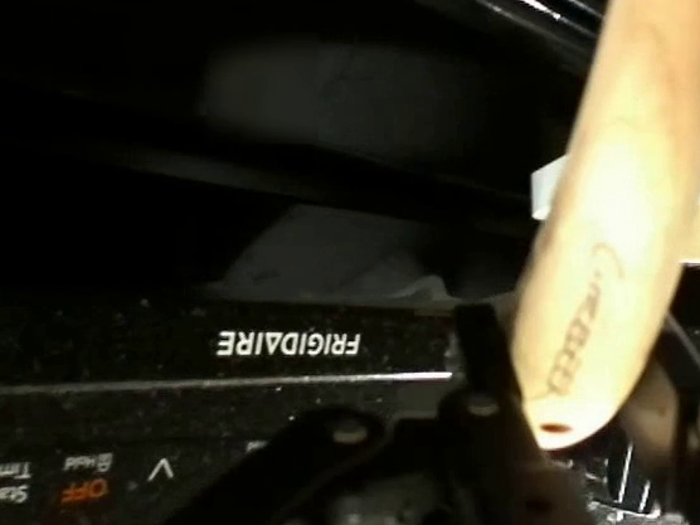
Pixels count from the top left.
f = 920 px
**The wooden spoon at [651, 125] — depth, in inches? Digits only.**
5.3

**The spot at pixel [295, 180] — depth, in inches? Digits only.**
13.4

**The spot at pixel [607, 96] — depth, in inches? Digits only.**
5.4

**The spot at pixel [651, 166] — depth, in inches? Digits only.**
5.4

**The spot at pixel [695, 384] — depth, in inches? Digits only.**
5.3

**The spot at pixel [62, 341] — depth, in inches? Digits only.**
9.6

